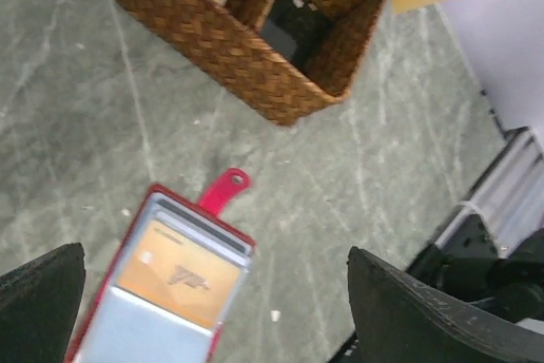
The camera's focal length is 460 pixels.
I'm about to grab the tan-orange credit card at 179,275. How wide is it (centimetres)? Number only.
5.5
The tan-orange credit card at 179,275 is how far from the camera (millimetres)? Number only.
347
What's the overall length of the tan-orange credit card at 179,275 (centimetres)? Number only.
8.4
